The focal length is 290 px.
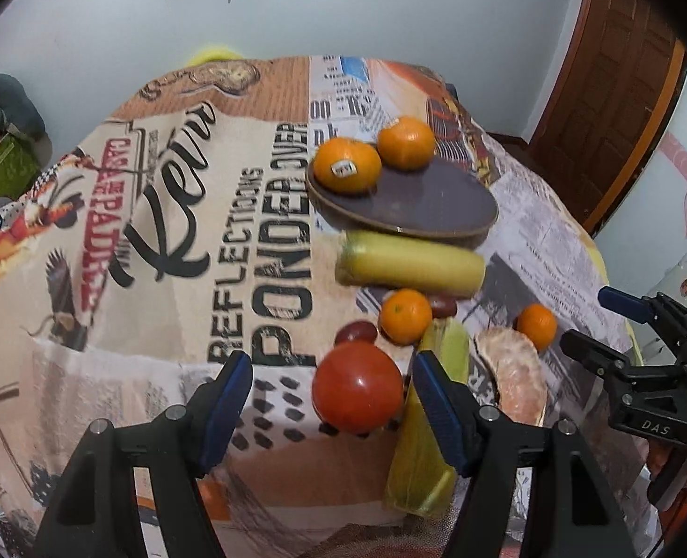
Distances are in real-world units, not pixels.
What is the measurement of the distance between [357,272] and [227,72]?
471mm

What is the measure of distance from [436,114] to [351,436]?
46.0 cm

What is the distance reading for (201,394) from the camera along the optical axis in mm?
79

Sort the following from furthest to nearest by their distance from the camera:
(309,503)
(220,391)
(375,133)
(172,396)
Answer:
(375,133), (172,396), (309,503), (220,391)

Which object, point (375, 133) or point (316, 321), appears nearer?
point (316, 321)

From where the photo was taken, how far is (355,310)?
7.87 inches

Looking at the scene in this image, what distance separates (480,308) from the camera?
21.2 centimetres

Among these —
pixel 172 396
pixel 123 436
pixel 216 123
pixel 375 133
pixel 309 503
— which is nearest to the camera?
pixel 123 436

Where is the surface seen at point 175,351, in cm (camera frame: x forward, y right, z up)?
(16.3, -11.1, -4.8)

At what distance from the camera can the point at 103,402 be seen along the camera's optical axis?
11.9cm

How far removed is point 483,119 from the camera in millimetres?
1561

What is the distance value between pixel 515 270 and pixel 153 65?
1.385 meters

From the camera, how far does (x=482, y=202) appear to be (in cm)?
27.1

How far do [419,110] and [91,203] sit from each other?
464 millimetres

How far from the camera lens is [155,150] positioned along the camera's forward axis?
0.273m

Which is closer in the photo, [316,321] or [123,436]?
[123,436]

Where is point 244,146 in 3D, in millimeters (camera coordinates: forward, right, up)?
(309, -119, 162)

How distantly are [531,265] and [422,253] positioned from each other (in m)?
0.149

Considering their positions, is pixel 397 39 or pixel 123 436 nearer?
pixel 123 436

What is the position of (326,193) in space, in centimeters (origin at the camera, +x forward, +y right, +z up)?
(25.3, -1.5, 7.8)

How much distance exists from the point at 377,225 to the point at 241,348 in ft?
0.424

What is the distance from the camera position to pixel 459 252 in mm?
205

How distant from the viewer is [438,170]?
1.041 ft
